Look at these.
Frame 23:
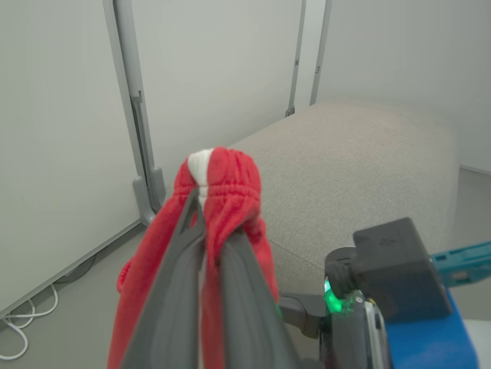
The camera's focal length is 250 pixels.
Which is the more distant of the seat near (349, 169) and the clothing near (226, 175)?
That would be the seat.
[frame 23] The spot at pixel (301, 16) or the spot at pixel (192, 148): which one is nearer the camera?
The spot at pixel (192, 148) is nearer the lens.
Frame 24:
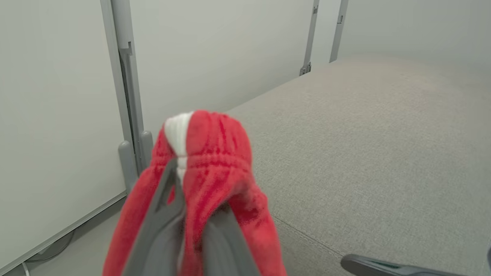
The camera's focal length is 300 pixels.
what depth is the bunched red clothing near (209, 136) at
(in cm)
Somewhere near 8.0 centimetres.
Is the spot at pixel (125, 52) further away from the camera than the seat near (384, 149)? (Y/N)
Y
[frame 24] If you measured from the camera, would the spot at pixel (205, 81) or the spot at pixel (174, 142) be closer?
The spot at pixel (174, 142).
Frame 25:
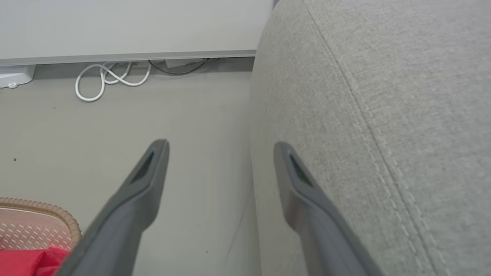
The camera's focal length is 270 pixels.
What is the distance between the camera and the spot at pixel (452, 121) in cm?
That's 14.0 centimetres.
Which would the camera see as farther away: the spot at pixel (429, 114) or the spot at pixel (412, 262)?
Probably the spot at pixel (429, 114).
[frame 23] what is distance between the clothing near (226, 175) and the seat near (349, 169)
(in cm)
Estimated: 55.5 centimetres.
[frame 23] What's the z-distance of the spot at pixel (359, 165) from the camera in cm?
About 59.8 centimetres from the camera.
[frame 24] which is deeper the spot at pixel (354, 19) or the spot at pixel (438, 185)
The spot at pixel (354, 19) is the more distant one.
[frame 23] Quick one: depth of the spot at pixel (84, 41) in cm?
About 51.7 centimetres from the camera.
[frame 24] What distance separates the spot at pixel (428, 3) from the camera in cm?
I'd estimate 129.4 centimetres.
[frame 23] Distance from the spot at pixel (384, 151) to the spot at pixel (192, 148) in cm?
My estimate is 62.6 centimetres.
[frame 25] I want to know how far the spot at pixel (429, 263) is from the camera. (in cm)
The spot at pixel (429, 263) sits about 10.9 centimetres away.
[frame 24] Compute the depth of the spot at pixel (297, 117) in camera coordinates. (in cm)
It's 65.5 centimetres away.
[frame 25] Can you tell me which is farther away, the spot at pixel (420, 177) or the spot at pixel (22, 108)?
The farther one is the spot at pixel (22, 108).
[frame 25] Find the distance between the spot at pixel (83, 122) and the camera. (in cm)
The camera is 58.7 centimetres from the spot at pixel (83, 122).
